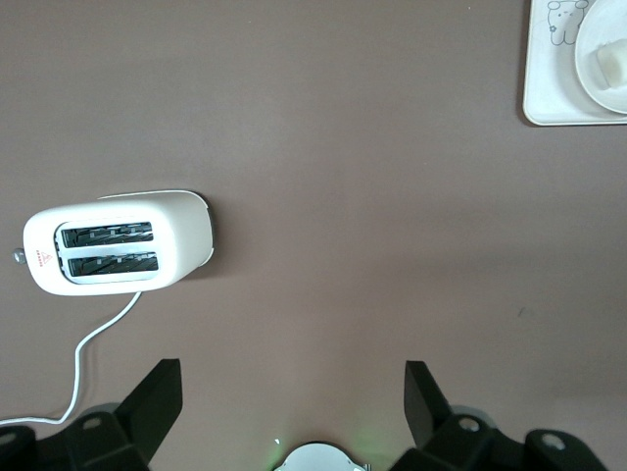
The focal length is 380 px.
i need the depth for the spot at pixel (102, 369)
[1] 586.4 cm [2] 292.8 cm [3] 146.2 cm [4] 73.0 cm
[4]
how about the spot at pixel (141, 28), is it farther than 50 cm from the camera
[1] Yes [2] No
[1]
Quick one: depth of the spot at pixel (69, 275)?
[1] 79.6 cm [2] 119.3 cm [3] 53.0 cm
[3]
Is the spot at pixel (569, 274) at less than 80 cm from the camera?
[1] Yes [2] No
[1]
